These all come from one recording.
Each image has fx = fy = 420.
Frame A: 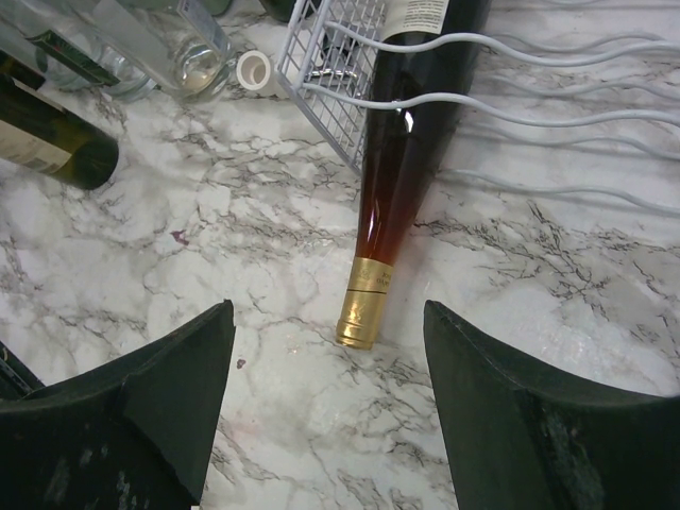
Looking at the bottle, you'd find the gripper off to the right in this shot.
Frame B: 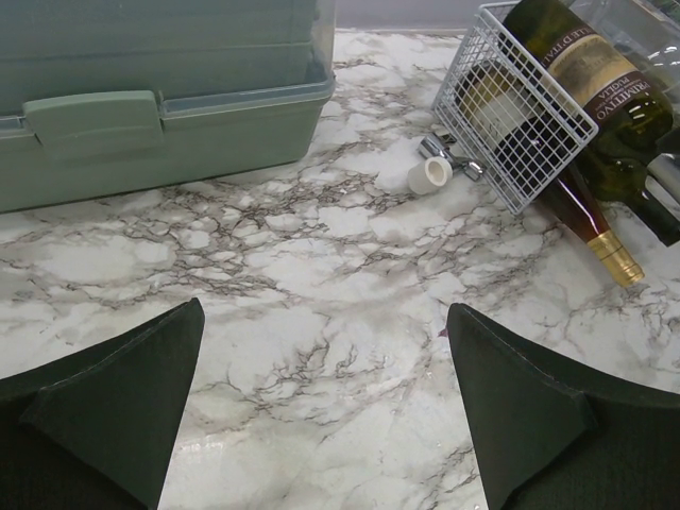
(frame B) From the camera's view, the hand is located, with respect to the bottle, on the left.
